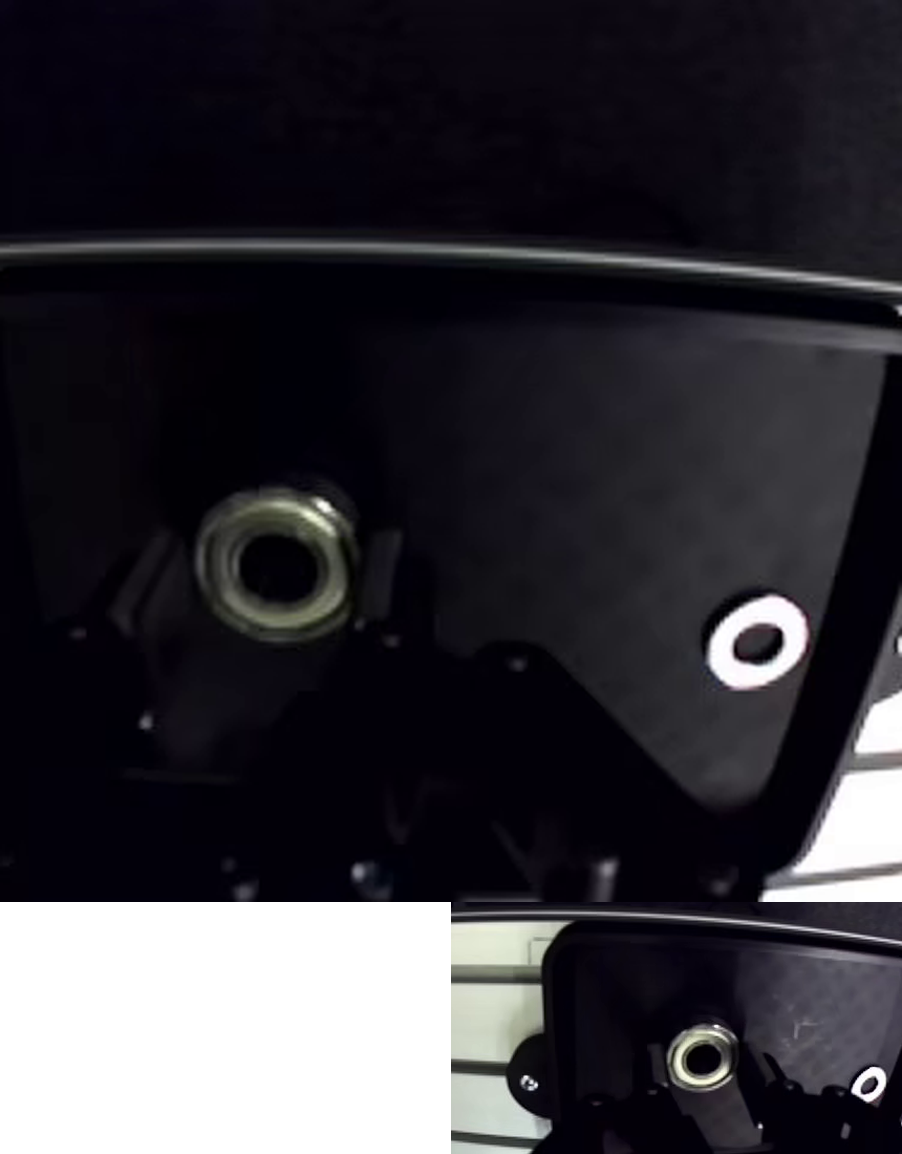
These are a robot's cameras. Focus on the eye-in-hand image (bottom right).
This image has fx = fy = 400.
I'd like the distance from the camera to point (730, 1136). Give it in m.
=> Maybe 0.212 m.
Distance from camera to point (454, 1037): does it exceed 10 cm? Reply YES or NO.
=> YES
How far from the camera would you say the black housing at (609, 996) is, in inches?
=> Depth: 6.7 in.
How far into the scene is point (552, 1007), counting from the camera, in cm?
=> Close to 15.2 cm.
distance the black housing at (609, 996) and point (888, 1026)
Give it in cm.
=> About 14.6 cm.
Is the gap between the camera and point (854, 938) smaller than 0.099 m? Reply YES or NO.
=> NO
